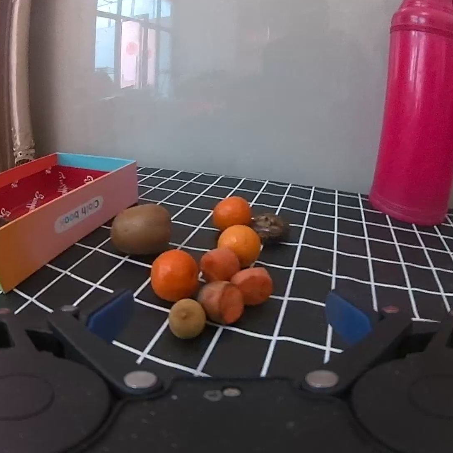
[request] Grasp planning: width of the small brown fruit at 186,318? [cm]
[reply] About 2.7cm across.
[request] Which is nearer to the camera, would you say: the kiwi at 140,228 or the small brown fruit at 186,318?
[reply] The small brown fruit, by the look of it.
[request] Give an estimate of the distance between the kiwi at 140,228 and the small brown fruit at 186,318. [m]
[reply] About 0.114m.
